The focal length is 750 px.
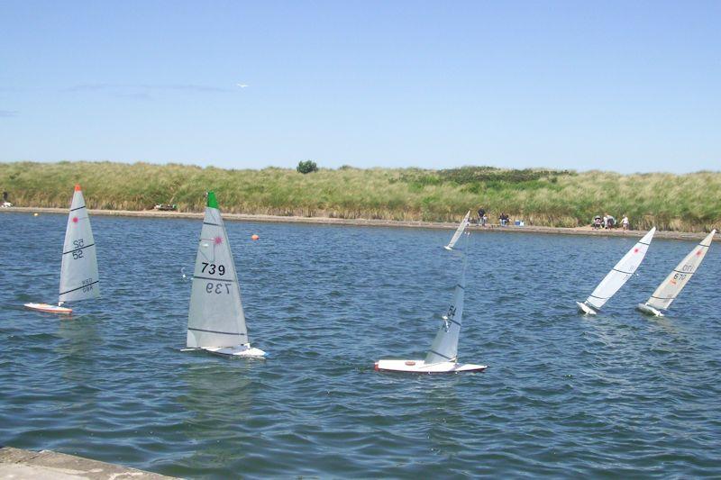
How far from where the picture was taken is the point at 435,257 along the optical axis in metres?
45.9

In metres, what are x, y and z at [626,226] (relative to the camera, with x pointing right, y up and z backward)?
(23.00, 1.17, -65.19)

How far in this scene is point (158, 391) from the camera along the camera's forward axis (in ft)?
51.9

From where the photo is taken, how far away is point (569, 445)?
13.9 metres

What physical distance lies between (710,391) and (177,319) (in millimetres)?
15024

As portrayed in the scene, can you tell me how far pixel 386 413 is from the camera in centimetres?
1497

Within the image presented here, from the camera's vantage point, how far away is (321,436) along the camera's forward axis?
13.7 meters

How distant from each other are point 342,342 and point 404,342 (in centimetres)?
182

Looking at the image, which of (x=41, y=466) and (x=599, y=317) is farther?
(x=599, y=317)

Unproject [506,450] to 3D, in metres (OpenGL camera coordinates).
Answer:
(2.61, -3.76, -13.47)

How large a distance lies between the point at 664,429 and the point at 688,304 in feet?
57.2

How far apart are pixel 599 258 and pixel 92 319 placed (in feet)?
112

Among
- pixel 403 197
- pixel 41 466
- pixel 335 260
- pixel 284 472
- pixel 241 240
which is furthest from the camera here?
pixel 403 197

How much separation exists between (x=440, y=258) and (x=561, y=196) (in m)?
32.2

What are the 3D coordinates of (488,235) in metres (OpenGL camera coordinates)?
(10.61, 0.37, -62.38)

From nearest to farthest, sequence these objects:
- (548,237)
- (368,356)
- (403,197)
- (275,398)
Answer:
(275,398), (368,356), (548,237), (403,197)

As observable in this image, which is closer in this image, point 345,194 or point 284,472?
point 284,472

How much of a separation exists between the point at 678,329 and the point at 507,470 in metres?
15.5

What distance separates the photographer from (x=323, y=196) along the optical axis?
78188 mm

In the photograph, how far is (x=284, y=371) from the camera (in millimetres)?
17844

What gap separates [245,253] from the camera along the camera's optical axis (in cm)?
4397

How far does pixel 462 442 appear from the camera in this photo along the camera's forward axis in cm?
1384

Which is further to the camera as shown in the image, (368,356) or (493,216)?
(493,216)
